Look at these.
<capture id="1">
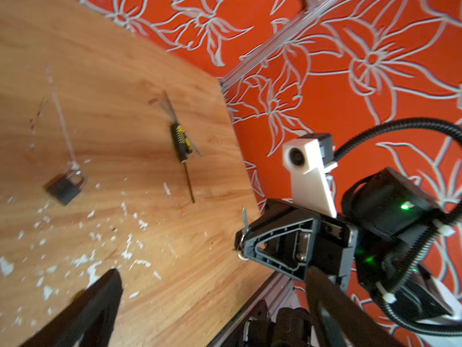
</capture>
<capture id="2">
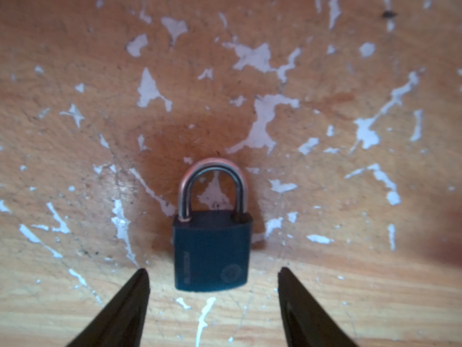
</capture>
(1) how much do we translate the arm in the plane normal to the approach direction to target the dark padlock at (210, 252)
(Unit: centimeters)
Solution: right 0.0 cm, then up 1.5 cm
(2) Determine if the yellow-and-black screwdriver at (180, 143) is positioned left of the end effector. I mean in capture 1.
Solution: yes
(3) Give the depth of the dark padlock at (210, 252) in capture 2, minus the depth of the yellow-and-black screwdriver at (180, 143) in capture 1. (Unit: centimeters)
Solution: -39.3 cm
